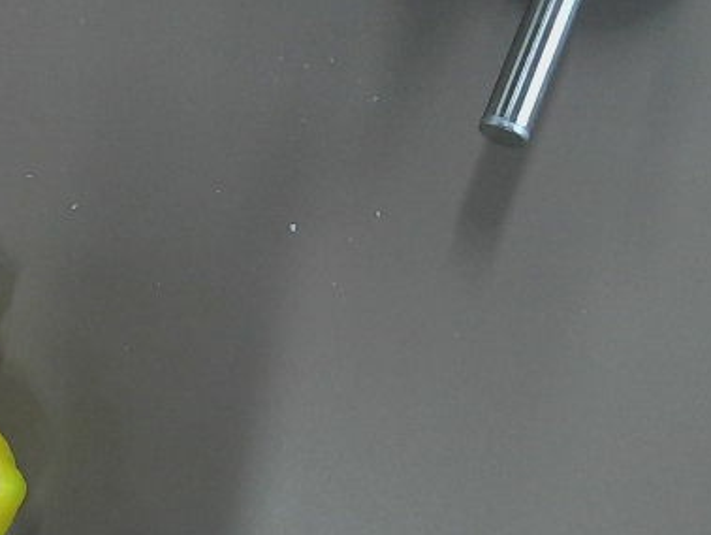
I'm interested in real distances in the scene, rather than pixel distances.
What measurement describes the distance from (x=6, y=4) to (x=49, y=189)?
85 millimetres

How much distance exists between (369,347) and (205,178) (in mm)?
102

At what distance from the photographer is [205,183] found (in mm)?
375

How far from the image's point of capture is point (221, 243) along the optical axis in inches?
14.71

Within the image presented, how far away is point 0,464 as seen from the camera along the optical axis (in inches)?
13.08

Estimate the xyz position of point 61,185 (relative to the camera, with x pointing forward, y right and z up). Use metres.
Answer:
(0.376, -0.129, 0.036)

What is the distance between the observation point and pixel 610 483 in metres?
0.367

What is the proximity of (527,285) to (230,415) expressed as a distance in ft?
0.452

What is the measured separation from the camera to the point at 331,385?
371mm

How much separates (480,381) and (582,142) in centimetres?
10.9

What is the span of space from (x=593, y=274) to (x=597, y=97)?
0.074m

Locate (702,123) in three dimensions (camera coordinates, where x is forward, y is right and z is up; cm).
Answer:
(37.1, 14.4, 6.0)

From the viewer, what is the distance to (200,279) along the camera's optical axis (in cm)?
37.3

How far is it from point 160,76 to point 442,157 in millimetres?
128

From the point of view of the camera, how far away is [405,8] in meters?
0.376

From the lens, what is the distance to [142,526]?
0.370 meters

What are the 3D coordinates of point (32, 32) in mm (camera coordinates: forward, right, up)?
(378, -143, 104)

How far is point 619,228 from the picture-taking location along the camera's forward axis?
1.216ft
